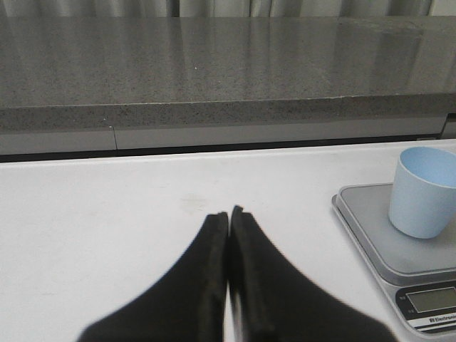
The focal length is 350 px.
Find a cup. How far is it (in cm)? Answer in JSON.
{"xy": [423, 195], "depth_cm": 35.1}
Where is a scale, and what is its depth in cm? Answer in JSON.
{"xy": [414, 270], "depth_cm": 35.6}
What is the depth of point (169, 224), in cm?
45.7
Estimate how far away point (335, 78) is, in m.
0.647
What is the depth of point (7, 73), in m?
0.630
